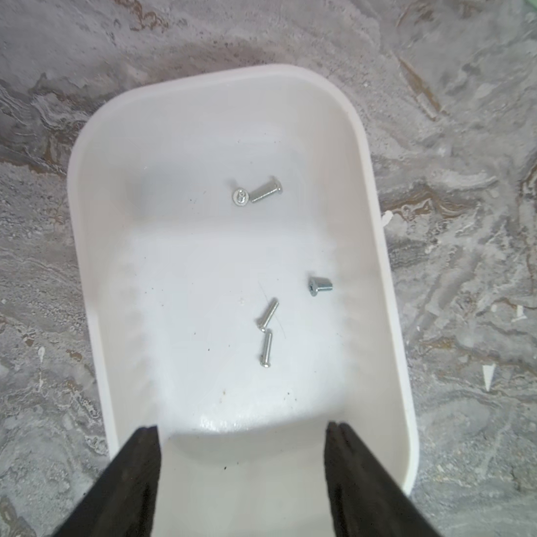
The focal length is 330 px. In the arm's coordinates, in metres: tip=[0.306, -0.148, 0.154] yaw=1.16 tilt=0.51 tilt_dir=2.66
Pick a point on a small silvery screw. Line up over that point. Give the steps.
Small silvery screw: pixel (268, 333)
Where the gripper would land: (235, 333)
Offset right in the picture ~ 0.023 m
Offset up in the picture ~ 0.000 m
Picture right, in the arm's axes = (cos(yaw), sin(yaw)) = (cos(1.16), sin(1.16)) = (0.399, 0.917)
Picture up, in the arm's axes = (-sin(yaw), cos(yaw)) = (-0.917, 0.399)
Move = offset right * picture right + offset up * picture up = 0.023 * (0.399, 0.917) + 0.000 * (-0.917, 0.399) = (0.009, 0.021) m
Goal = tip + move = (0.306, -0.148) + (0.009, 0.021) = (0.315, -0.127) m
Length of the move = sqrt(0.009**2 + 0.021**2) = 0.023 m
Lined up to begin with (within 0.02 m)? 0.023 >= 0.02, so no
